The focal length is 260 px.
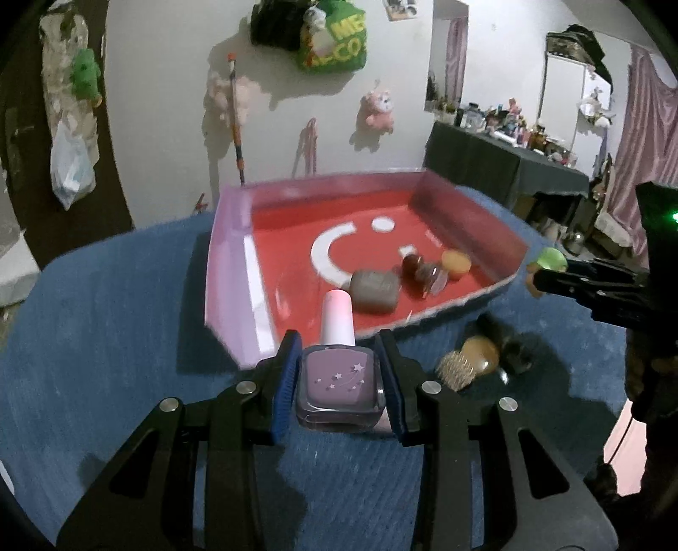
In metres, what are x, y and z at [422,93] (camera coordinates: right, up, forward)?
(0.505, 1.041, 1.226)

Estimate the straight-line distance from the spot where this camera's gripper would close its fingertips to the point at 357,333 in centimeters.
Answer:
5.3

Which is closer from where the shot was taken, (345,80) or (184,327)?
(184,327)

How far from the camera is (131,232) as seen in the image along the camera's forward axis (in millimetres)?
349

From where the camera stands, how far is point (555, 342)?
8.23 inches

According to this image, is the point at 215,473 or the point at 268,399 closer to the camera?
the point at 215,473

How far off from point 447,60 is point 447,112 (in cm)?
36.2

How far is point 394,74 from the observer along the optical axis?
1113mm

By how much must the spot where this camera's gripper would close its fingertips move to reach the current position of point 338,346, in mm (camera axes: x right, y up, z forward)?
(1, 2, -23)

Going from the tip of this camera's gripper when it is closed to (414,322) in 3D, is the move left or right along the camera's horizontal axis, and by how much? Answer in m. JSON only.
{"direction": "right", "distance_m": 0.067}

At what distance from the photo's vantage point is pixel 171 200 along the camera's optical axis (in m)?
1.172

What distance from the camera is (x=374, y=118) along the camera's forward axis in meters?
1.178

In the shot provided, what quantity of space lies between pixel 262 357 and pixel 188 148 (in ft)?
4.171

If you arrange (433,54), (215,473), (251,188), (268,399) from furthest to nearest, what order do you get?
(433,54), (251,188), (268,399), (215,473)

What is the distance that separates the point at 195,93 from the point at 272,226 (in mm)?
1102

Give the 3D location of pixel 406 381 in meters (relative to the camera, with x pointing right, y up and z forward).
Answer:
(0.023, -0.036, 0.078)

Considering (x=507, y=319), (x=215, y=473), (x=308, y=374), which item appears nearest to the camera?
(x=215, y=473)

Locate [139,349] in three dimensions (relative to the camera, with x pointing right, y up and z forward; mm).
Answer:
(-191, -76, 192)

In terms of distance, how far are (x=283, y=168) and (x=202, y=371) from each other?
4.214ft

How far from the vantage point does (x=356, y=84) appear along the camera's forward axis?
3.635ft

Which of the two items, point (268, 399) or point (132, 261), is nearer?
point (268, 399)

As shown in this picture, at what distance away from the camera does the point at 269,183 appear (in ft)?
1.054

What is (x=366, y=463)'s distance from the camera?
0.464ft

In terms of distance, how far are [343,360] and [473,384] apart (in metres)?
0.153

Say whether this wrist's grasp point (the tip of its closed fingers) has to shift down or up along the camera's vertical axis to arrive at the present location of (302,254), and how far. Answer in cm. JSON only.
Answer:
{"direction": "up", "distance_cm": 5.4}

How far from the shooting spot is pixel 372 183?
0.371m

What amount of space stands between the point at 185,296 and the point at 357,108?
1.333 metres
